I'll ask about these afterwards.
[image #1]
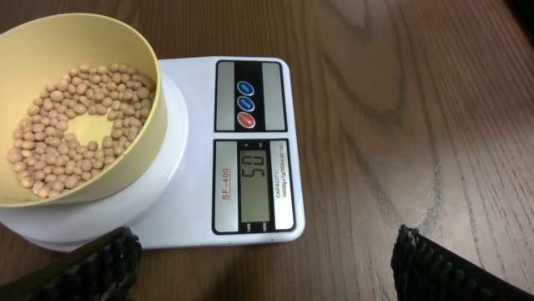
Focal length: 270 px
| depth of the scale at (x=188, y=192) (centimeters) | 18.5 |
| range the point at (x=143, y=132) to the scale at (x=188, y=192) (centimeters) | 5.9 |
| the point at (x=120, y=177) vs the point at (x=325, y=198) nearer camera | point at (x=120, y=177) |
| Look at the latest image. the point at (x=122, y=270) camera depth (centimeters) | 8.9 |
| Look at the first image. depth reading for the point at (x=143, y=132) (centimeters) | 14.0 |
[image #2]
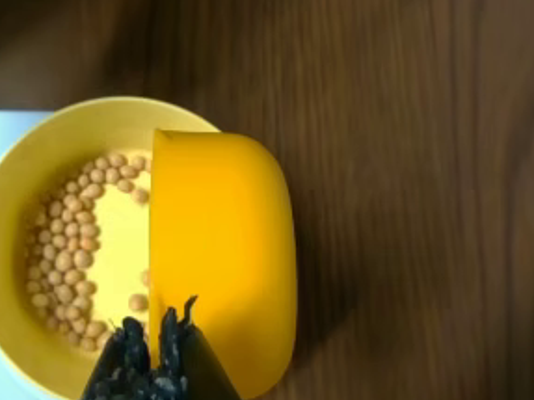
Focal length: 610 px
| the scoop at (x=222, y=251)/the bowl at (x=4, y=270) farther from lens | bowl |
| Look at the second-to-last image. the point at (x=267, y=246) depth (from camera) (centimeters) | 19.2 |
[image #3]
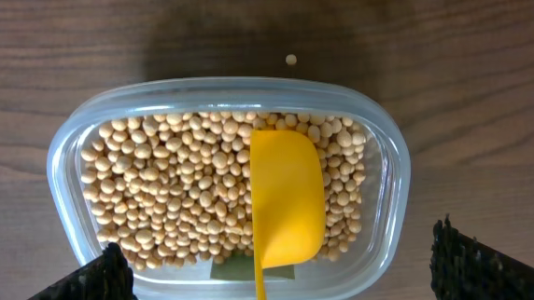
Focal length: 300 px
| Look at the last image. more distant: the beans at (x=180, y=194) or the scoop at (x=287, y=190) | beans |
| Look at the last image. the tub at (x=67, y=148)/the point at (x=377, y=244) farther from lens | point at (x=377, y=244) |
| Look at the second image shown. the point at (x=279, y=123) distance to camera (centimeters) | 34.0 |
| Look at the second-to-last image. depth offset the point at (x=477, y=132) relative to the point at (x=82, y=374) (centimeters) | 13.0 |
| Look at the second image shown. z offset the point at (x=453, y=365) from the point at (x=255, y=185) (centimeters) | 21.2 |
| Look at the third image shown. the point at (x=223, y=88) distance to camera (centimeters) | 12.1 |
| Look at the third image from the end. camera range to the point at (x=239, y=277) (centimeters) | 18.4 |
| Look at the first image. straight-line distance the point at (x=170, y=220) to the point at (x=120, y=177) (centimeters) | 4.6 |
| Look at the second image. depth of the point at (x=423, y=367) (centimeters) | 34.4 |
